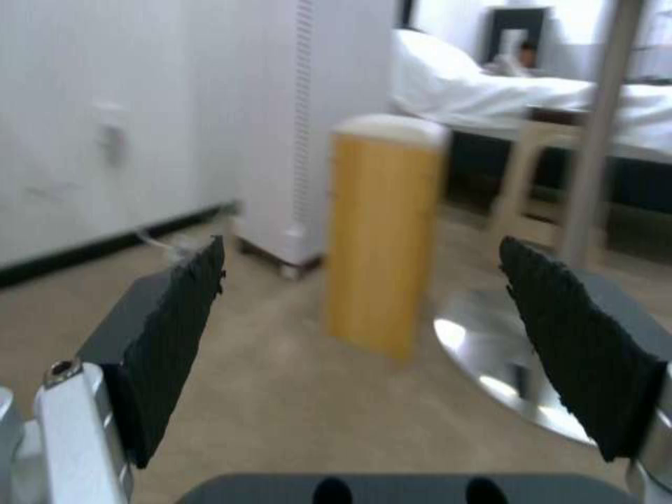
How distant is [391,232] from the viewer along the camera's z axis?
0.779 metres

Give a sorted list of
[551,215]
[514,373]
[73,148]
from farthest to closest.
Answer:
[551,215] → [73,148] → [514,373]

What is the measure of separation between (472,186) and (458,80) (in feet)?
2.216

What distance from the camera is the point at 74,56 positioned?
1.012 metres

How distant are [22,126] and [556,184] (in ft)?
5.998

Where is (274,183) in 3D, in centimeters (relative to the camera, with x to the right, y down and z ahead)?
(-20.7, -16.0, 108.4)

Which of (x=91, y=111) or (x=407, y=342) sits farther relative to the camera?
(x=91, y=111)

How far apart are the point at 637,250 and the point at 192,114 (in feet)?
6.810

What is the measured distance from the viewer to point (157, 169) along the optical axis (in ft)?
4.222

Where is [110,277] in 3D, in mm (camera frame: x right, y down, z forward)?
(-723, 64, 1068)

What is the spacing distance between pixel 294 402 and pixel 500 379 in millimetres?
483

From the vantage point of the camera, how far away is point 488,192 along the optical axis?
7.466 ft

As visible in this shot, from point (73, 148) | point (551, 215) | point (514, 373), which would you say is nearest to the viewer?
point (514, 373)

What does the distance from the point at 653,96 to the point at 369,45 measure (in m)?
1.242

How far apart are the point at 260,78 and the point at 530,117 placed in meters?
1.025

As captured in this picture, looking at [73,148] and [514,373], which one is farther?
[73,148]

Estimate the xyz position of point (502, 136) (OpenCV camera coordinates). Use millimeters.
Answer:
(835, -440, 1741)

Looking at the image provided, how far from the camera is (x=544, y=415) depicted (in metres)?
0.718

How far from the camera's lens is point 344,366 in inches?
32.25

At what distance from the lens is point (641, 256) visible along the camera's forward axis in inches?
61.64

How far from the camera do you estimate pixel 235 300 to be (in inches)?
39.99

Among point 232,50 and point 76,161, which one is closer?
point 76,161

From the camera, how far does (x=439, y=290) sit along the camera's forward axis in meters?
1.168
